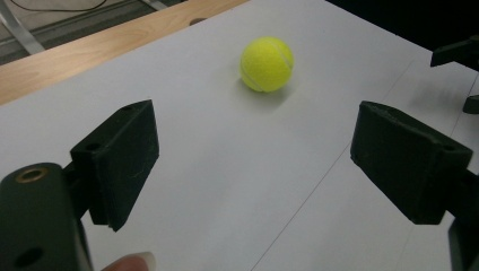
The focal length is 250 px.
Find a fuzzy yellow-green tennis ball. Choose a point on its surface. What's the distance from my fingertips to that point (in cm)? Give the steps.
Where the fingertips would meet: pixel (250, 124), depth ≈ 10.8 cm
Fuzzy yellow-green tennis ball: pixel (267, 64), depth ≈ 27.7 cm
Forward = object depth − fingertip depth = 27.7 − 10.8 = 16.9 cm
Right of the fingertips ≈ 2.7 cm
Down from the fingertips ≈ -7.5 cm
Straight-line distance = √(forward² + right² + down²) = √(16.9² + 2.7² + (-7.5)²) = 18.7 cm
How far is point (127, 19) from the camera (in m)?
1.572
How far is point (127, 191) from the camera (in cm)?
7.8
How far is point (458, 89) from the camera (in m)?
0.383
